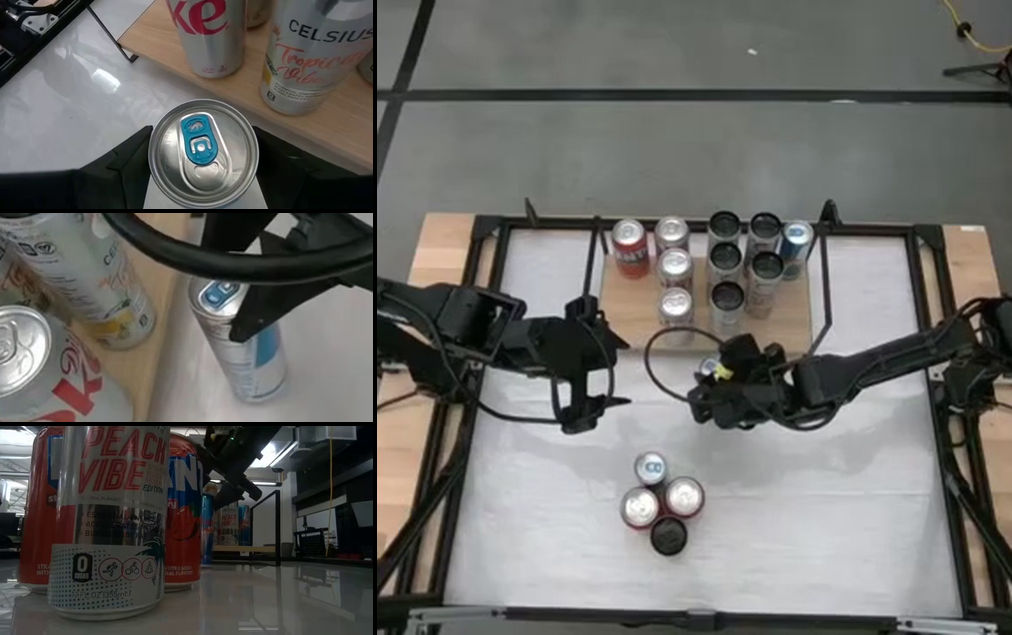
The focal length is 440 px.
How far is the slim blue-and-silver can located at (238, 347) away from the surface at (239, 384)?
Estimated: 6.4cm.

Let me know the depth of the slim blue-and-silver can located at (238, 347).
Roughly 28.5cm.

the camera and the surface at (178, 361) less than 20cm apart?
Nope

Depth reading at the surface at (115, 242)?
It's roughly 30.0cm from the lens.

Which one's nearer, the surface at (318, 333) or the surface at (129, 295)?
Closer: the surface at (129, 295)

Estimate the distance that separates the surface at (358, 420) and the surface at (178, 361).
Looks like 16.9cm.

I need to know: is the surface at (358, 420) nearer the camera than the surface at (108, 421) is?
Nope

